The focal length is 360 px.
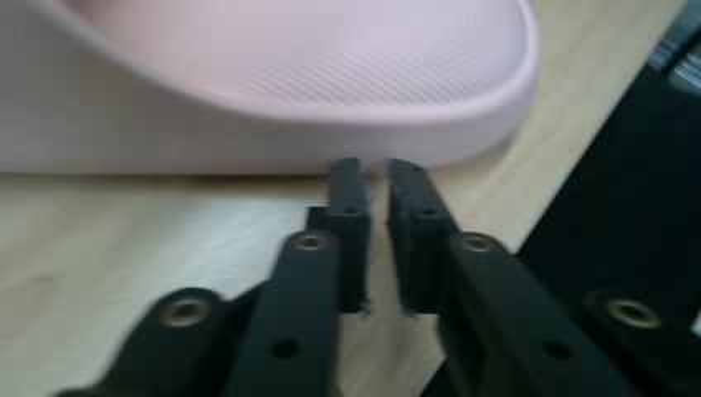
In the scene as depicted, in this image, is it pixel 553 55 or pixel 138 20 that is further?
pixel 553 55

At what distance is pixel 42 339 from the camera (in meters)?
0.10

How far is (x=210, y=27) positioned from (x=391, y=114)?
2.53 inches

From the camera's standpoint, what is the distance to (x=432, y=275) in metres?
0.08

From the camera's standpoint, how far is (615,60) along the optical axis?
16.0cm

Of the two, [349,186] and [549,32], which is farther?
[549,32]

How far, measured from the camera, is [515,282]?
0.217ft

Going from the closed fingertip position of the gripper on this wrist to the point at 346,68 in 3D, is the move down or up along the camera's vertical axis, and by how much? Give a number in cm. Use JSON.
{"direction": "up", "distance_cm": 3.2}

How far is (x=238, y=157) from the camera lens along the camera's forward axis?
10.1 cm

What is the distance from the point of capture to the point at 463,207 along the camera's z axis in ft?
0.42

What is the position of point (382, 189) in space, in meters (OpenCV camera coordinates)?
(0.010, -0.003, 0.112)

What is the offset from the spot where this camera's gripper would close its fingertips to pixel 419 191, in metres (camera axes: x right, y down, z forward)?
(0.013, 0.003, -0.016)

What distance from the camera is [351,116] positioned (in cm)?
9.9

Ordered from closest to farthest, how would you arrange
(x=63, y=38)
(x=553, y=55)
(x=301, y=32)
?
(x=63, y=38) → (x=301, y=32) → (x=553, y=55)

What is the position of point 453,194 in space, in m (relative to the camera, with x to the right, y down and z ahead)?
(0.037, -0.002, 0.128)

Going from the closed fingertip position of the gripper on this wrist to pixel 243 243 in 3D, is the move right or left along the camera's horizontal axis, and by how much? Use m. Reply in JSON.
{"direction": "left", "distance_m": 0.039}

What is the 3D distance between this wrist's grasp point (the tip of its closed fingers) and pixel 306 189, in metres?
0.02

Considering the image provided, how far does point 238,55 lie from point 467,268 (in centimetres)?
8.0

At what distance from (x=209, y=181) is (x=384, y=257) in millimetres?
64

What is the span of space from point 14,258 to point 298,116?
0.10 metres

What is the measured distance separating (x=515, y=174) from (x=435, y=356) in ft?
0.24

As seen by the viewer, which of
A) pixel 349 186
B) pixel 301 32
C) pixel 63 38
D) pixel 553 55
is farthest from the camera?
pixel 553 55

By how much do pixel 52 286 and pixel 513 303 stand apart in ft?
0.41

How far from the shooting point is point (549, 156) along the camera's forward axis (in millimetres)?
138

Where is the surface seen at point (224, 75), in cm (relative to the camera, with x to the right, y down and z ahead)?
(-3.3, -3.3, 9.4)

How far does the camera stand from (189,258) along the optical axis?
0.366 ft

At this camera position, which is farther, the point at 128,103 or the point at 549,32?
the point at 549,32
